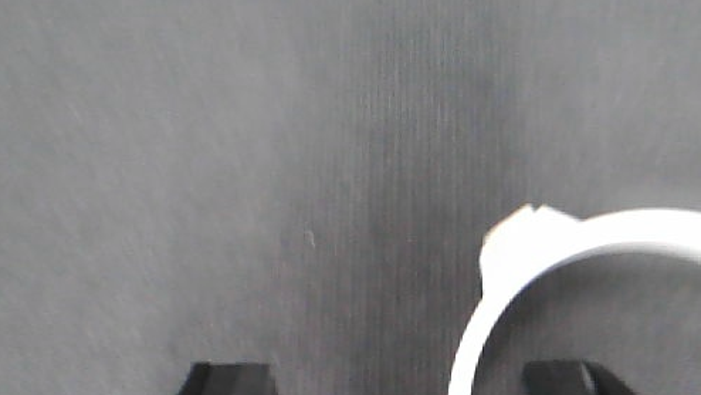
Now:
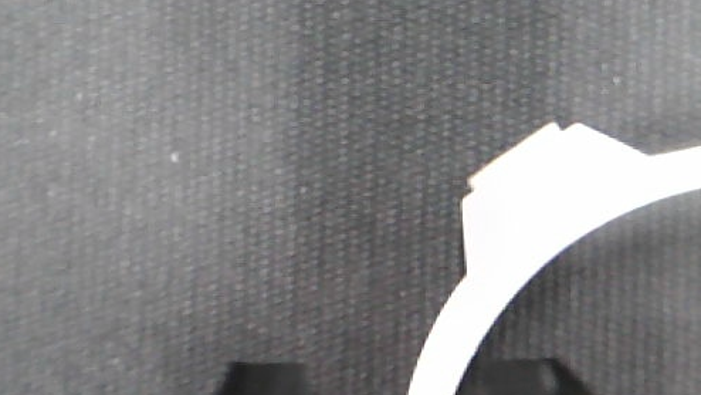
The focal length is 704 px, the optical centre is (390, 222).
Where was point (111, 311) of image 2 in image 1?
[305, 322]
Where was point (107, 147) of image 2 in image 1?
[305, 231]
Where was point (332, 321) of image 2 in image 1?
[431, 327]
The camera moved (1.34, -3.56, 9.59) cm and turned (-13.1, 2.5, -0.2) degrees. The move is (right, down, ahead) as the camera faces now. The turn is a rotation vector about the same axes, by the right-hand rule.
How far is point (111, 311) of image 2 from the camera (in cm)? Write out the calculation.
Match in image 1: (305, 322)
Lens distortion: small
Corrected for the turn = (305, 322) rotated by (13.1, -2.5, 0.2) degrees = (274, 160)
Disparity in x = 274 - 111 = 163 px
Pixels from centre = 274 - 390 = -116 px
Depth = (focal length * move right - pixels from centre * move ahead) / disparity = (704 * 1.34 - (-116) * 9.59) / 163 = (943.36 - (-1112.44)) / 163 = 2055.8 / 163 = 12.6 cm
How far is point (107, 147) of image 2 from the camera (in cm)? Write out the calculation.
Match in image 1: (305, 231)
Lens distortion: small
Corrected for the turn = (305, 231) rotated by (13.1, -2.5, 0.2) degrees = (271, 67)
Disparity in x = 271 - 107 = 164 px
Pixels from centre = 271 - 390 = -119 px
Depth = (focal length * move right - pixels from centre * move ahead) / disparity = (704 * 1.34 - (-119) * 9.59) / 164 = (943.36 - (-1141.21)) / 164 = 2084.57 / 164 = 12.7 cm
